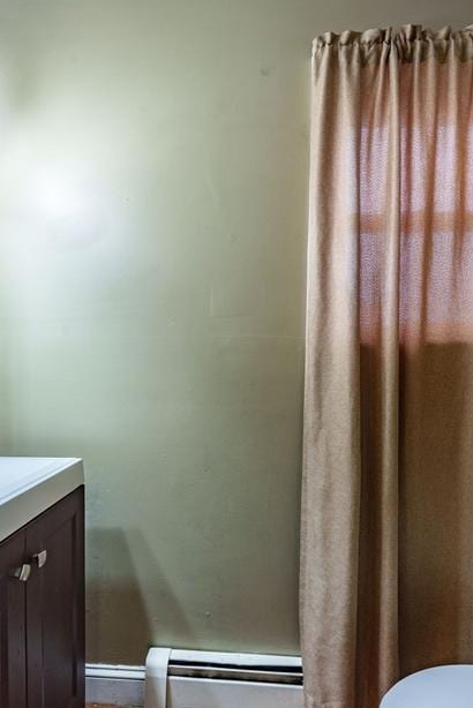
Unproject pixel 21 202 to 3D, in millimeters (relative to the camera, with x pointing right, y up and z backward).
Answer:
(-702, 492, -1380)

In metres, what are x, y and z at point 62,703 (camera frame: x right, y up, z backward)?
(-0.44, -0.88, -1.01)

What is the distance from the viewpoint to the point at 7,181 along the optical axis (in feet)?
4.54

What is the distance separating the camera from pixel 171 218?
1.36 metres

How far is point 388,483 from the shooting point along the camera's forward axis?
1.19 meters

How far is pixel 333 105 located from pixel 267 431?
3.22 ft

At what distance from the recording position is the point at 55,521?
0.98 m

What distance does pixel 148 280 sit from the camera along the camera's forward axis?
1358 millimetres

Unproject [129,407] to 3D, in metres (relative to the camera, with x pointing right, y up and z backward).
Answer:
(-0.35, -0.18, -1.35)

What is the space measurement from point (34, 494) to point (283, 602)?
872 mm

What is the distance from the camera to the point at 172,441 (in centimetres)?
135

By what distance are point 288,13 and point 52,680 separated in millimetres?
1953

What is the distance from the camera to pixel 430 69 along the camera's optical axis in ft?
4.12

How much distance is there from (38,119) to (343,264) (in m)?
1.08

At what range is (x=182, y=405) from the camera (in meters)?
1.35

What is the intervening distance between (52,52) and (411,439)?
65.0 inches

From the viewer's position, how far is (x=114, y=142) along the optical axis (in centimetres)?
136

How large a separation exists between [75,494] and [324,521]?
27.5 inches
